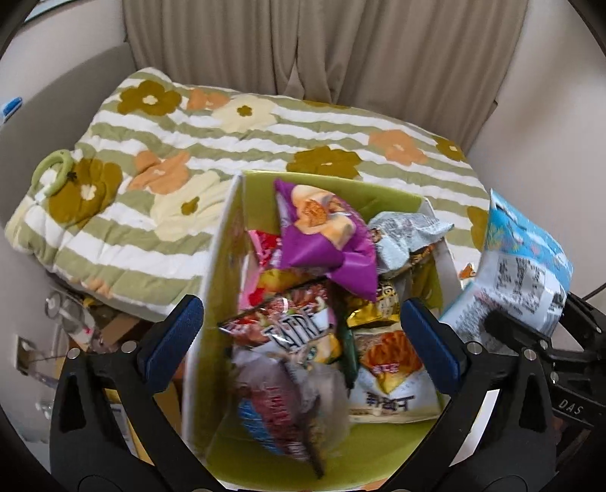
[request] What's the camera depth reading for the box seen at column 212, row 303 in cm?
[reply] Approximately 19.4cm.
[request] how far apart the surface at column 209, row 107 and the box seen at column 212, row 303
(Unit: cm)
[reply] Approximately 104.5cm.
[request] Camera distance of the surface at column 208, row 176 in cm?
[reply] Approximately 70.1cm.
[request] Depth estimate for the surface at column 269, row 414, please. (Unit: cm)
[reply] Approximately 13.1cm.
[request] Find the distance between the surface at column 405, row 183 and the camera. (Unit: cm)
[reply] Approximately 83.6cm.
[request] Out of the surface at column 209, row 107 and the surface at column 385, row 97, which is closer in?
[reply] The surface at column 209, row 107.
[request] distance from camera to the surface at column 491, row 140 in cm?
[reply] Approximately 97.6cm.
